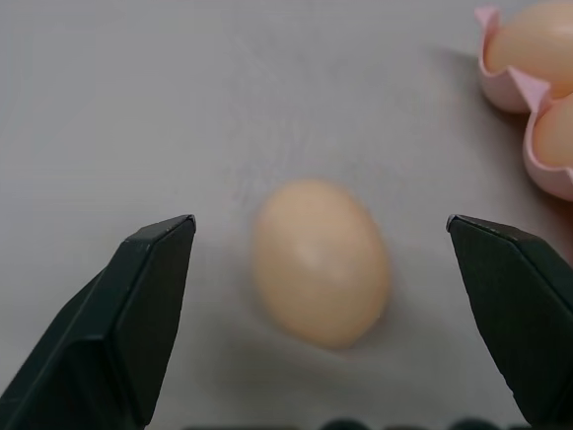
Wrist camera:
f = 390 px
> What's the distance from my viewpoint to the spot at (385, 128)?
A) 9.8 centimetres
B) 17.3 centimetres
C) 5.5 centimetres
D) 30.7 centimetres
B)
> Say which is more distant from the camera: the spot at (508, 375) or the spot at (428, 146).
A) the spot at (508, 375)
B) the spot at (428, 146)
B)
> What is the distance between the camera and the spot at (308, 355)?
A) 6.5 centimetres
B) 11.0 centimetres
B)
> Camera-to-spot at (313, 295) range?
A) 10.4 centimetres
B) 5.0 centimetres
A)
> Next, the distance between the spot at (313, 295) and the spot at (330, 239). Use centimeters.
1.6 centimetres
